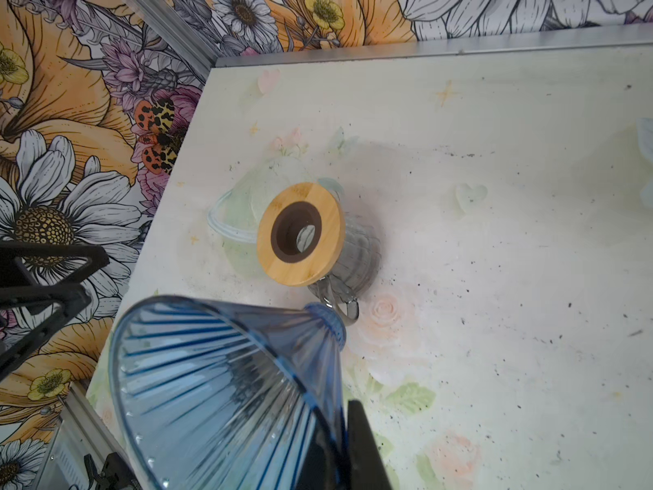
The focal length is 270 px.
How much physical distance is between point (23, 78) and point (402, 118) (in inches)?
23.39

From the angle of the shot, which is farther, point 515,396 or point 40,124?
point 40,124

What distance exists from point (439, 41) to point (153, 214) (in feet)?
2.167

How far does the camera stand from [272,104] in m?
0.514

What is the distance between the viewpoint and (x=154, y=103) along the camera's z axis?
62.3 cm

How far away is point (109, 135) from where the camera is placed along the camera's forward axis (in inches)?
22.68

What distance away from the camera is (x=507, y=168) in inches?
11.67

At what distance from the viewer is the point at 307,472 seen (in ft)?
0.198

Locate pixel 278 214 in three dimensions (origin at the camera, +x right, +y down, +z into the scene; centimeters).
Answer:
(-4.9, -2.9, 29.5)

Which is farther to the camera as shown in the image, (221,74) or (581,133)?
(221,74)

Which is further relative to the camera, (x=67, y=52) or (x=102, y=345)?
(x=102, y=345)

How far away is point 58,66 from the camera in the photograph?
0.502 meters

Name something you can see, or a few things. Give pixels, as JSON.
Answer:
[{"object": "blue ribbed glass dripper", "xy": [220, 381]}, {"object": "wooden ring", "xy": [300, 234]}]

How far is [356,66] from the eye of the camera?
0.439 m

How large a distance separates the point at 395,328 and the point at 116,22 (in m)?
0.706

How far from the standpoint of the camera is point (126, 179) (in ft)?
2.007

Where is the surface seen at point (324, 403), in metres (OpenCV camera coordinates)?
(0.000, 0.043, 0.077)

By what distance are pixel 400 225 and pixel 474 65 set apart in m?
0.210
